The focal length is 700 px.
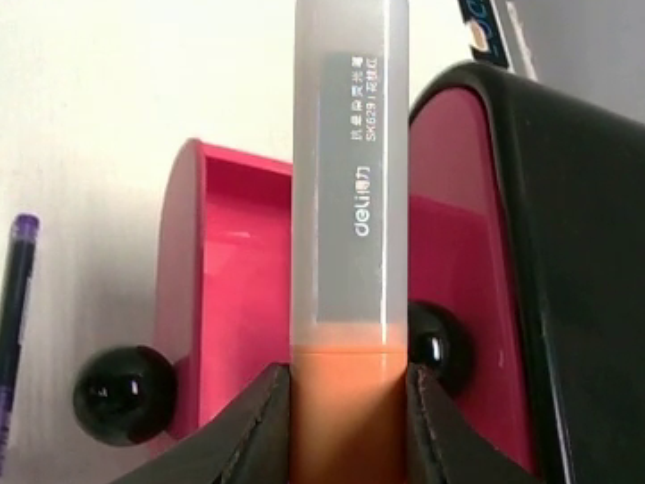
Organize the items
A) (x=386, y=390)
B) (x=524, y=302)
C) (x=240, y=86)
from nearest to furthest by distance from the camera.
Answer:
(x=386, y=390) → (x=524, y=302) → (x=240, y=86)

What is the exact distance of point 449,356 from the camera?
178 mm

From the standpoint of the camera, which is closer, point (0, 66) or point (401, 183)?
point (401, 183)

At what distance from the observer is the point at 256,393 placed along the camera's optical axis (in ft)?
0.406

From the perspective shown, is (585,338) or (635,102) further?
(635,102)

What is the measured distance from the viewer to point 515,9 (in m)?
0.585

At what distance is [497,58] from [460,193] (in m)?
0.352

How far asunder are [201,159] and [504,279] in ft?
0.345

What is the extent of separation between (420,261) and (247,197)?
0.080 metres

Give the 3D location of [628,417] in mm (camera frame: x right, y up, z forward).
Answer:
(76, -43, 165)

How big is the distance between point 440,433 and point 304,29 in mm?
89

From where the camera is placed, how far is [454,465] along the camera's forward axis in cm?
8.8

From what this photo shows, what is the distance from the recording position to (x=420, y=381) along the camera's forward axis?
5.09 inches

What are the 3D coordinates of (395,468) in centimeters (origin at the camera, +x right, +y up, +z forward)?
(1.4, -4.3, 13.0)

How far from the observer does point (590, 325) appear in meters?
0.173

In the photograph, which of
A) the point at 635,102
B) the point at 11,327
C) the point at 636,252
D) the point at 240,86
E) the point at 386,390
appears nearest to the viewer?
the point at 386,390

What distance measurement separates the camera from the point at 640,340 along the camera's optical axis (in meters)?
0.179

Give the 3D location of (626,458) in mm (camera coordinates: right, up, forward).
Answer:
(73, -52, 158)

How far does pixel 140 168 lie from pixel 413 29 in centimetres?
23.3

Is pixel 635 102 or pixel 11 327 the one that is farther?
pixel 635 102

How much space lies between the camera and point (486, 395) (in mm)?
172

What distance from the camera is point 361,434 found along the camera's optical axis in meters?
0.129

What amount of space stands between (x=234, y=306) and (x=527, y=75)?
0.390m
